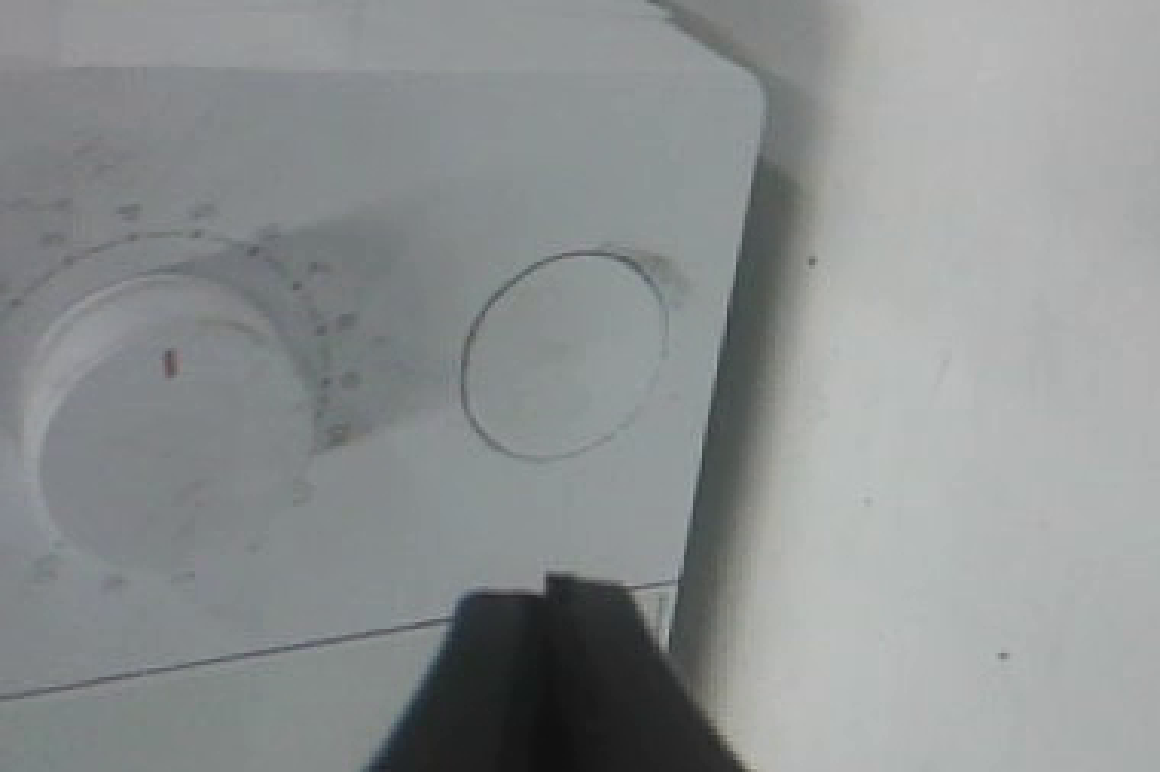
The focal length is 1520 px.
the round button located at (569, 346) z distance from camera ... 238 millimetres
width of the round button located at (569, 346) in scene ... 36 millimetres
